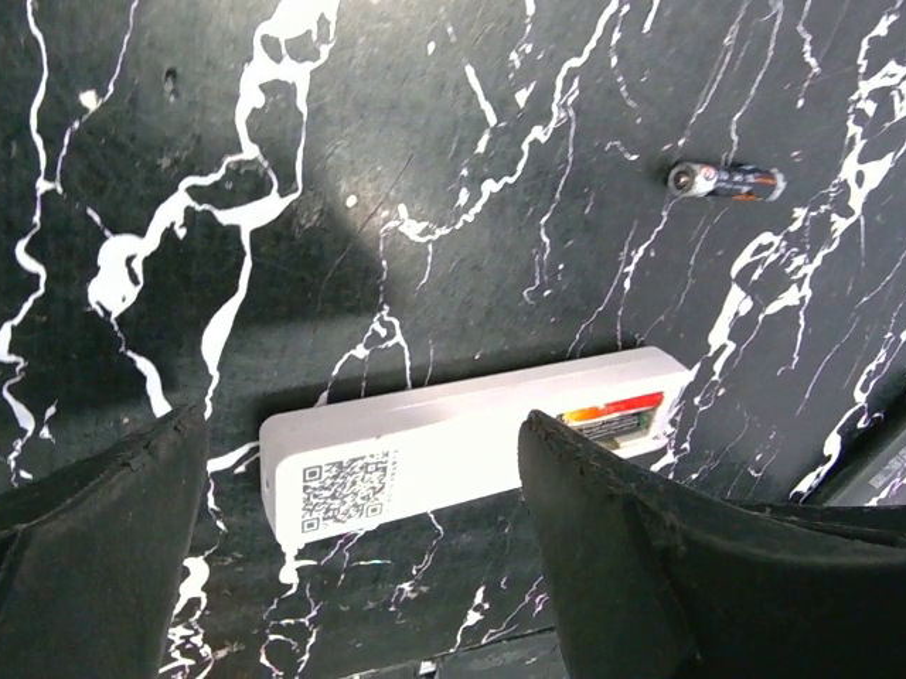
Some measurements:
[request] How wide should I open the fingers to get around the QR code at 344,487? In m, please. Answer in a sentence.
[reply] The physical width of the QR code at 344,487 comes out to 0.026 m.
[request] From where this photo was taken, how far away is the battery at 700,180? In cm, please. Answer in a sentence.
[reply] From the viewpoint of this photo, the battery at 700,180 is 18.0 cm away.
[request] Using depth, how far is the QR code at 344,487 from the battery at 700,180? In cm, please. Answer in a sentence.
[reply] The QR code at 344,487 and the battery at 700,180 sit about 13.8 cm from each other.
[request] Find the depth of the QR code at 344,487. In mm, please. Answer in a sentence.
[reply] The z-distance from the camera to the QR code at 344,487 is 172 mm.
